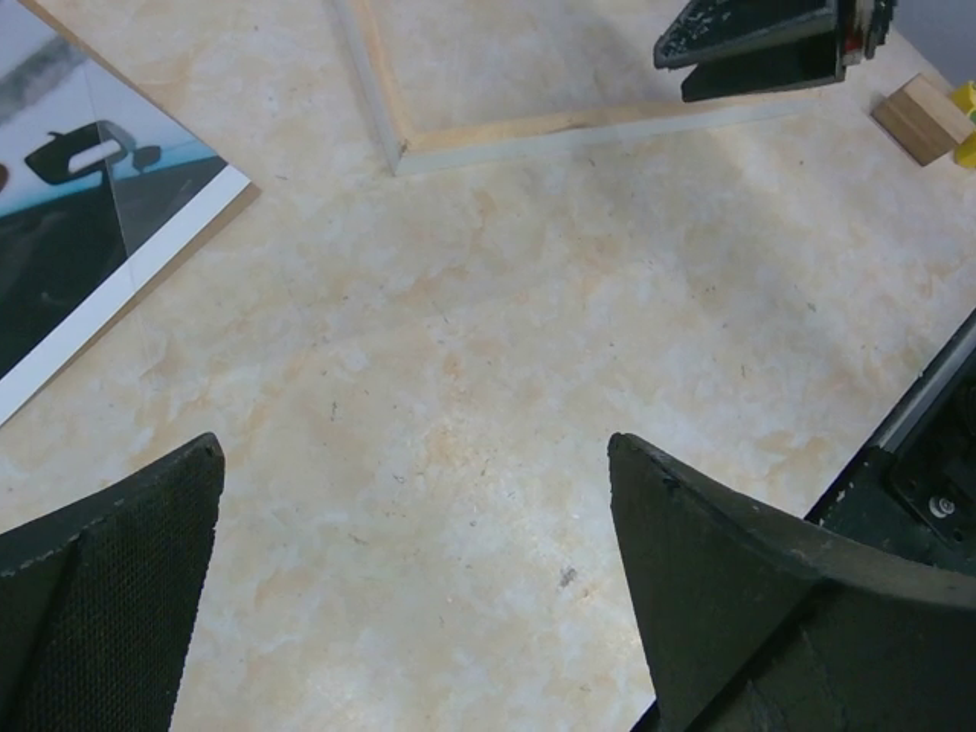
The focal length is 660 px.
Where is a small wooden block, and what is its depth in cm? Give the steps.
Position in the image: (920, 115)
Edge pixels: (897, 90), (950, 151)
Size in the image = √((950 - 897)² + (151 - 90)²) = 81 px
Physical size ≈ 6.1 cm
Depth = focal length × physical size / size in the image = 660 × 6.1 / 81 = 49.7 cm
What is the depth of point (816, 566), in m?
0.076
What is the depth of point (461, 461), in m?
0.367
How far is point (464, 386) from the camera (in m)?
0.380
